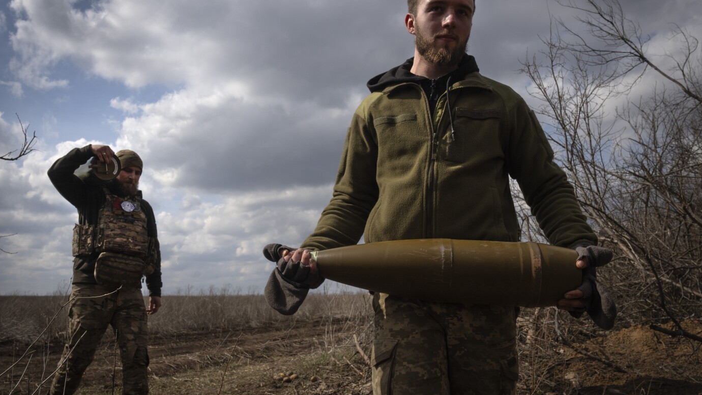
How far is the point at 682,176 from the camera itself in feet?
15.8

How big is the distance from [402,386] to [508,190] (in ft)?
3.45

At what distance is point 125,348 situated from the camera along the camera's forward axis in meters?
4.56

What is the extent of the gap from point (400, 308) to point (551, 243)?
79cm

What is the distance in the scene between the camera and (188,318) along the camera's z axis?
1579 cm

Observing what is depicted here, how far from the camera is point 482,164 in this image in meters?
2.39

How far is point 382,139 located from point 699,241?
5.24 meters

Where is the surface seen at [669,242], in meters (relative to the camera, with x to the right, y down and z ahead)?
(3.67, 0.51, 6.13)

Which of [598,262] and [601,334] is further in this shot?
[601,334]

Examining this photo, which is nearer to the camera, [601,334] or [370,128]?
[370,128]

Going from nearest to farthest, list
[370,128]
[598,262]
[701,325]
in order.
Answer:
[598,262]
[370,128]
[701,325]

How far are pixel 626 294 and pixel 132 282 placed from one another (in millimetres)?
5245

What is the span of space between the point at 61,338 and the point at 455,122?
37.9ft

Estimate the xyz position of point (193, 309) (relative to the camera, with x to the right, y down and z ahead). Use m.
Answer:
(-4.91, 3.48, 16.41)

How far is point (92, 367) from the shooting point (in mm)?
8316

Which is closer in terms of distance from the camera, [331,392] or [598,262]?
[598,262]

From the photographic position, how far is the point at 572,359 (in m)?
5.14

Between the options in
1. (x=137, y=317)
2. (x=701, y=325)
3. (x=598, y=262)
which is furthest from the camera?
(x=701, y=325)

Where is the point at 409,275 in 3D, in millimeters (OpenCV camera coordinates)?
(244, 324, 2199)

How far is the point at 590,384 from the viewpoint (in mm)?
4809

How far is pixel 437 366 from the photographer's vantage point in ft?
7.03

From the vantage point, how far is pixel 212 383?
640cm

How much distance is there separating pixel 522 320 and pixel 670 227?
222 cm
